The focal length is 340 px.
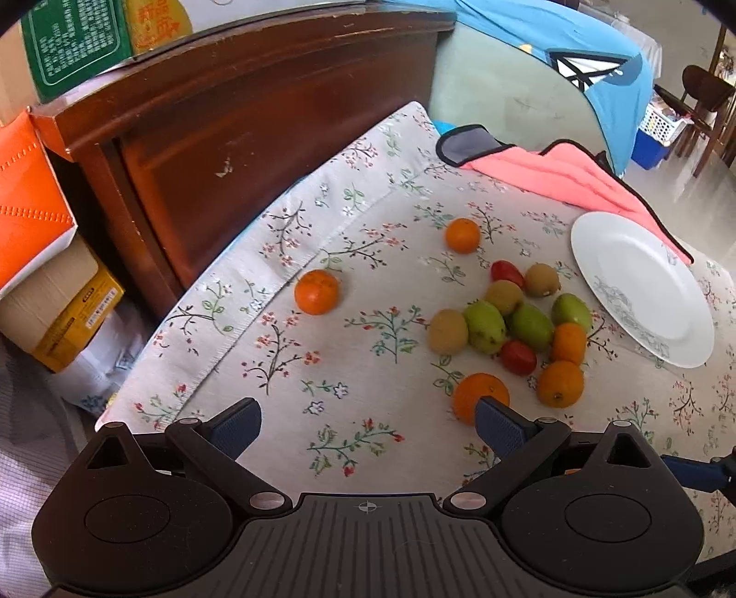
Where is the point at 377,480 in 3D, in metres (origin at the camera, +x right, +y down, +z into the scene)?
(0.005, 0.089, 0.176)

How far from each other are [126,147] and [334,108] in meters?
0.194

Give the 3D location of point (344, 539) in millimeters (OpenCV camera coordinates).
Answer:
(-4, 36, 48)

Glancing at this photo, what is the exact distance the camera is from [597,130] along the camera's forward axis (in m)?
0.338

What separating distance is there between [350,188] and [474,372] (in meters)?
0.199

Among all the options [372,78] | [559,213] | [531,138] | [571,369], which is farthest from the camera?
[531,138]

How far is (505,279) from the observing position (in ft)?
0.805

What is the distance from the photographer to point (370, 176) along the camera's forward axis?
1.037 feet

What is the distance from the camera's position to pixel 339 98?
0.269 meters

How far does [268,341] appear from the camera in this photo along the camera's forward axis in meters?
0.225

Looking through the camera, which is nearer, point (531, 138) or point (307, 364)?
point (307, 364)

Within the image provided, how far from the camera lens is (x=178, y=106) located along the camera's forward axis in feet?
0.485

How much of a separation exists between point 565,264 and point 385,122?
0.796 feet

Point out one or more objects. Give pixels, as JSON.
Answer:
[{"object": "green box", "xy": [77, 41]}]

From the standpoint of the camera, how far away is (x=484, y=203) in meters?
0.321

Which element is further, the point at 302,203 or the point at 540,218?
the point at 540,218

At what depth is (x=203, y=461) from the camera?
71 millimetres

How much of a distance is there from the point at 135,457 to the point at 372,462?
0.139 metres
